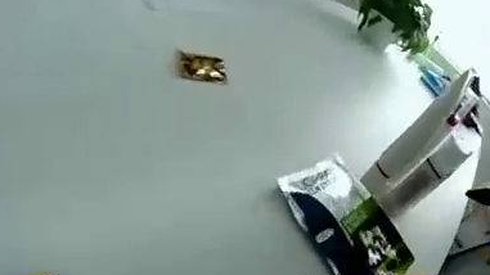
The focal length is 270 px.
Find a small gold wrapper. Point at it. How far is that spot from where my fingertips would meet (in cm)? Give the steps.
Where the fingertips would meet: at (213, 262), depth: about 12.4 cm
Small gold wrapper: at (201, 68), depth: about 33.1 cm
Ahead = object depth - fingertip depth = 33.1 - 12.4 = 20.7 cm
Right of the fingertips: about -1.9 cm
Down from the fingertips: about -16.3 cm
Distance = sqrt(ahead^2 + right^2 + down^2) = sqrt(20.7^2 + (-1.9)^2 + (-16.3)^2) = 26.4 cm
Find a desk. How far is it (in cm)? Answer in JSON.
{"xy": [35, 145], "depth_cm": 19.2}
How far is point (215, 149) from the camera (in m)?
0.253
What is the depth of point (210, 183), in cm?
22.7
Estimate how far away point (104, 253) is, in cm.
16.2
